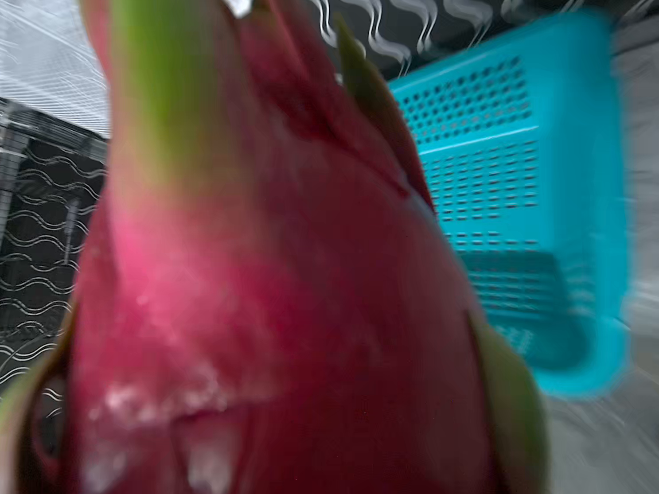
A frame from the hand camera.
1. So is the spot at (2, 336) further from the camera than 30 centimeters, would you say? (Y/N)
Y
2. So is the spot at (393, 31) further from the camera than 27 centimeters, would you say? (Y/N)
Y
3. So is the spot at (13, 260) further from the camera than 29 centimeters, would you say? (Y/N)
Y
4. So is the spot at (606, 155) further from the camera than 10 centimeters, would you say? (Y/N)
Y
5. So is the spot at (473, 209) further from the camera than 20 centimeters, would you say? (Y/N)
Y
